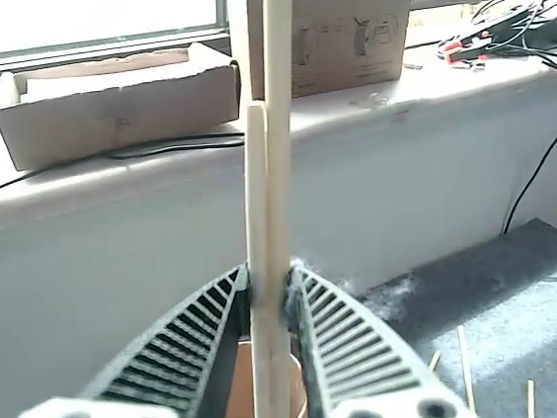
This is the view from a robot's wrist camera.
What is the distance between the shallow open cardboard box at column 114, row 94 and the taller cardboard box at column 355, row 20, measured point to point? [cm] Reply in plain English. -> The straight-line distance between the shallow open cardboard box at column 114, row 94 and the taller cardboard box at column 355, row 20 is 25.6 centimeters.
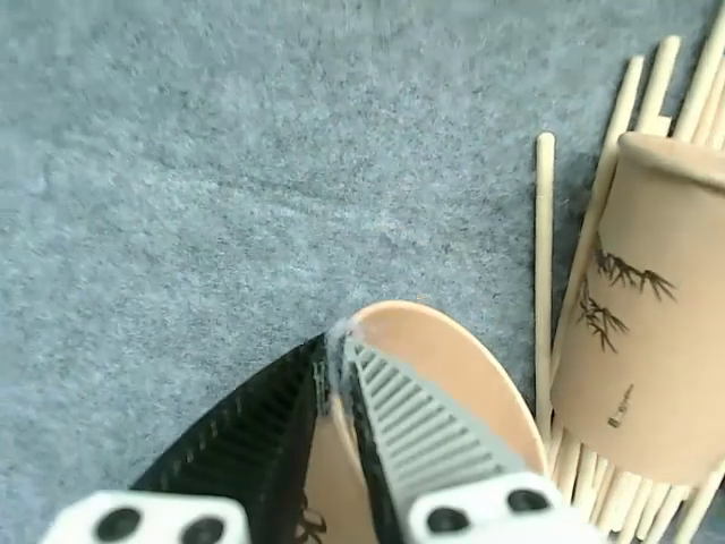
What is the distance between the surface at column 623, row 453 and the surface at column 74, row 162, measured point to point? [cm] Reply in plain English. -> The straight-line distance between the surface at column 623, row 453 and the surface at column 74, row 162 is 20.1 centimeters.
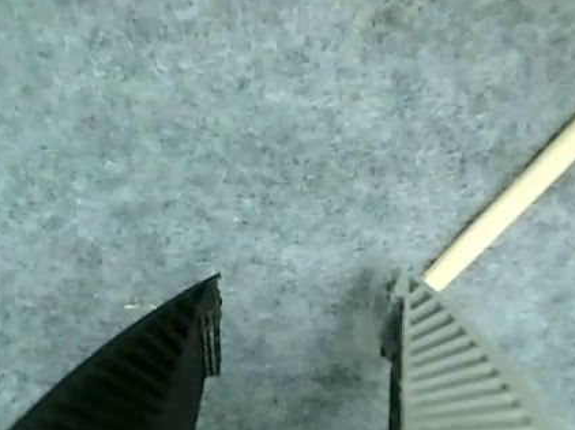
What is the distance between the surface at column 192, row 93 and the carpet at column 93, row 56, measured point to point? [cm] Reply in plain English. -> The straight-line distance between the surface at column 192, row 93 and the carpet at column 93, row 56 is 2.0 centimeters.
